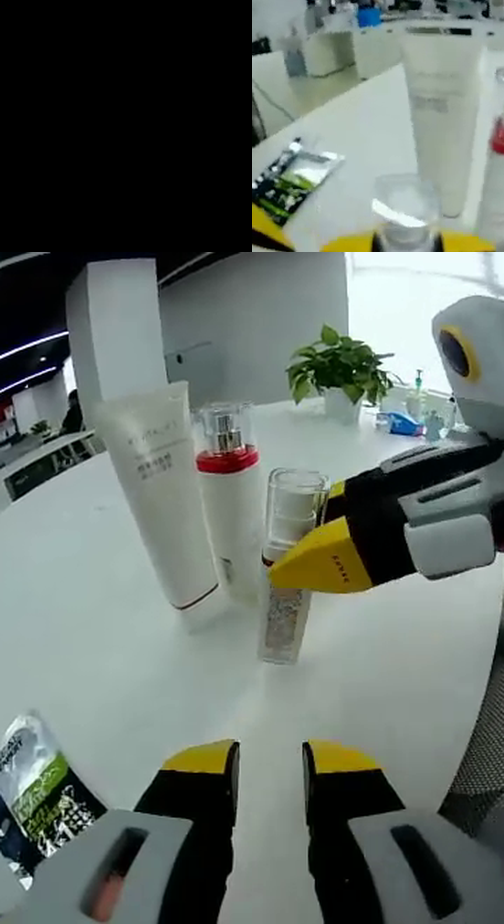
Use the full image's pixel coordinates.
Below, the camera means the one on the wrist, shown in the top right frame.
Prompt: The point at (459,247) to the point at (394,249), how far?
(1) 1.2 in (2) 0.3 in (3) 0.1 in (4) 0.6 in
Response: 1

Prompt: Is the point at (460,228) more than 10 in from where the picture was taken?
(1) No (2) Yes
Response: 1

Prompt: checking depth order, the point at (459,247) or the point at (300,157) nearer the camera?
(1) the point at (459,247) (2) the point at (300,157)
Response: 1

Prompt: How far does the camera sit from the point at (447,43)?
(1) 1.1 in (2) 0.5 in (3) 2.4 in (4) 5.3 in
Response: 4

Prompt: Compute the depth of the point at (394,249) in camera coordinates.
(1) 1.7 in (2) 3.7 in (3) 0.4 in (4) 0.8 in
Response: 2

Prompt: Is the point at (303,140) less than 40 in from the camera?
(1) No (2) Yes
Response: 2

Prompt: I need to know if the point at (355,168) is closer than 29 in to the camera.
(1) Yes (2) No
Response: 1

